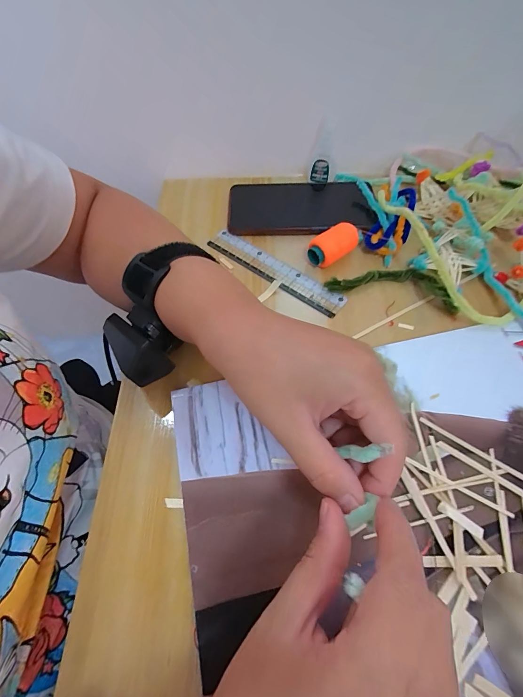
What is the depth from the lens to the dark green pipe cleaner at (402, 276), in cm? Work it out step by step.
Opposite edges: (325, 281), (457, 307)
Physical size across the view: about 12.7 cm
Size in pixels = sqrt((457 - 325)^2 + (307 - 281)^2) = 135 px
Focal length: about 320 px
Distance from the camera = focal length * physical size / size in pixels = 320 * 12.7 / 135 = 30.1 cm
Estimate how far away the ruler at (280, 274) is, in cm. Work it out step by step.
Opposite edges: (214, 237), (340, 309)
Physical size across the view: about 14.8 cm
Size in pixels = sqrt((340 - 214)^2 + (309 - 237)^2) = 145 px
Distance from the camera = focal length * physical size / size in pixels = 320 * 14.8 / 145 = 32.7 cm
